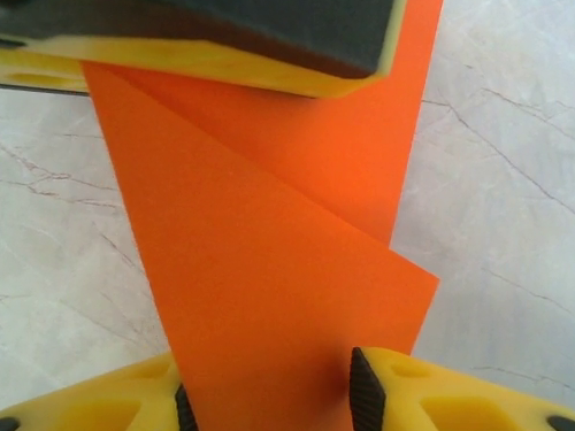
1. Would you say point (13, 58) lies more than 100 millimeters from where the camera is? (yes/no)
no
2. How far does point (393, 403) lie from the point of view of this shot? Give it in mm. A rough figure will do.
~68 millimeters
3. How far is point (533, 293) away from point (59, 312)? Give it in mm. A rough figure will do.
~139 millimeters
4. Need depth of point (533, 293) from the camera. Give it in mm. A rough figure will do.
~144 millimeters
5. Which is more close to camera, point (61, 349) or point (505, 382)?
point (61, 349)
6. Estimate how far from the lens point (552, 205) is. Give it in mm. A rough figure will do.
~151 millimeters
